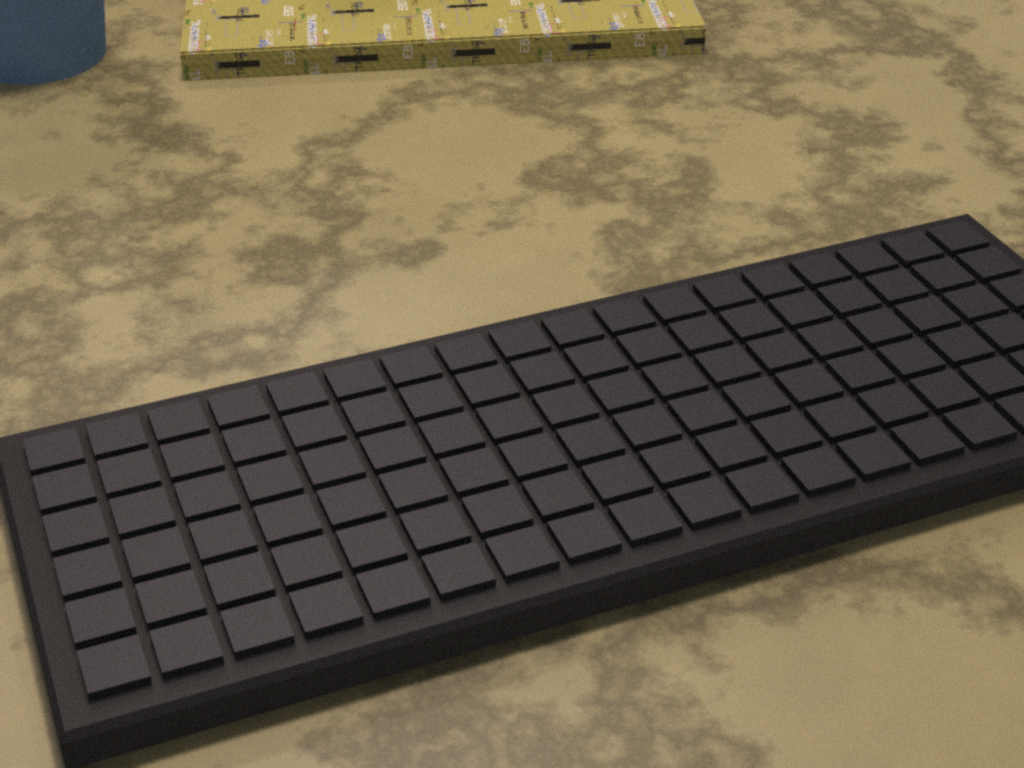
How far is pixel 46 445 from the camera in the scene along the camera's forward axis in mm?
489

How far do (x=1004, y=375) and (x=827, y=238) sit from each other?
11.8 centimetres

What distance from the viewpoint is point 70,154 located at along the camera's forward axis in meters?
0.669

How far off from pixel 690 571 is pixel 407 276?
18.8cm

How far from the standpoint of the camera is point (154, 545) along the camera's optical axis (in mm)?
453

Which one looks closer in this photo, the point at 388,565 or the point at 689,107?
the point at 388,565

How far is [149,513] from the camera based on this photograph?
464 millimetres

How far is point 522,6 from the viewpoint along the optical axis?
0.753 m

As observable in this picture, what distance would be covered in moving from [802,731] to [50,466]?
231 mm

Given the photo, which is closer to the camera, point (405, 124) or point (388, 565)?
point (388, 565)

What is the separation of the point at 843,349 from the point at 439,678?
18.2 cm

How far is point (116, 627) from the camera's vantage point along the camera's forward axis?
427 millimetres

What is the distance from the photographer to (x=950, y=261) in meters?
0.570

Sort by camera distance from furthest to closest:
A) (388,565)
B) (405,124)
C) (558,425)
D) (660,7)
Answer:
(660,7) > (405,124) > (558,425) > (388,565)

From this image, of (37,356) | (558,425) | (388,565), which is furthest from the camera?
(37,356)

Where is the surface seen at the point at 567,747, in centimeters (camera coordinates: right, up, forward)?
(1.4, -9.4, 41.6)

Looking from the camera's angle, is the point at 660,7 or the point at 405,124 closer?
the point at 405,124

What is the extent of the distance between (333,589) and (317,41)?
14.00 inches

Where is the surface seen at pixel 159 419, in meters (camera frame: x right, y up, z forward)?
(-0.109, -0.011, 0.499)

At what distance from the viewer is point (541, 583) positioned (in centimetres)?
44.5

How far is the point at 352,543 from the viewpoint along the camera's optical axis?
45.3 centimetres

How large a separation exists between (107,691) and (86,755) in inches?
0.65

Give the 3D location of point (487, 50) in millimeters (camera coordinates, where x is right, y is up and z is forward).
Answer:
(-11, 151, 730)
